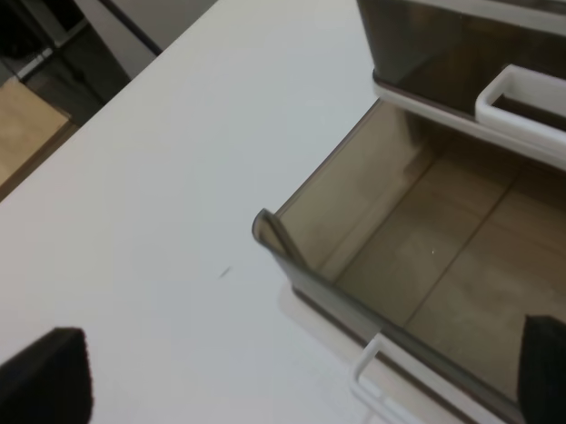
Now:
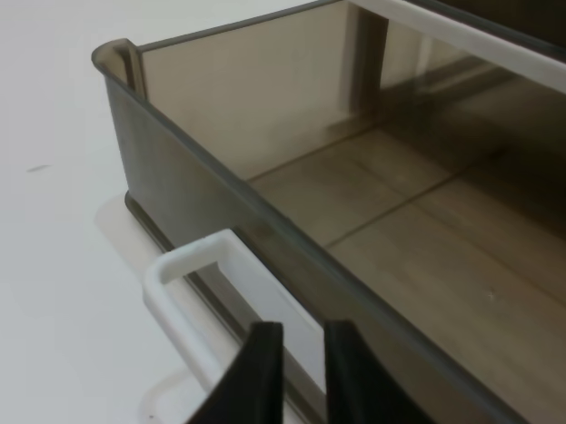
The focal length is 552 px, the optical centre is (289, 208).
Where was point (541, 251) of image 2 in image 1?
[538, 218]
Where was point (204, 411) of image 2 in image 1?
on the gripper
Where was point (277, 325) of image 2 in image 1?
on the gripper
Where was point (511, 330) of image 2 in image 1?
[524, 289]
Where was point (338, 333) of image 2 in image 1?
on the gripper
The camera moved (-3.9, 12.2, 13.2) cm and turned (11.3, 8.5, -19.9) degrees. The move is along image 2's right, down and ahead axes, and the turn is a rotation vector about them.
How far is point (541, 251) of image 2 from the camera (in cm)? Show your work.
Match in image 1: (538, 218)
Lens distortion: small
Without the rotation = (538, 218) rotated by (-11.3, -8.5, 19.9) degrees = (417, 393)
Parallax in y = 393 - 251 = 142 px
Pixels from centre = 393 - 208 = 185 px
Depth = (focal length * move down - pixels from centre * move ahead) / parallax = (552 * 12.2 - 185 * 13.2) / 142 = (6734.4 - 2442) / 142 = 4292.4 / 142 = 30.2 cm
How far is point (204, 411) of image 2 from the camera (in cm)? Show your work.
Match in image 1: it moves with the camera, so can't triangulate
Estimated depth ~ 8.3 cm
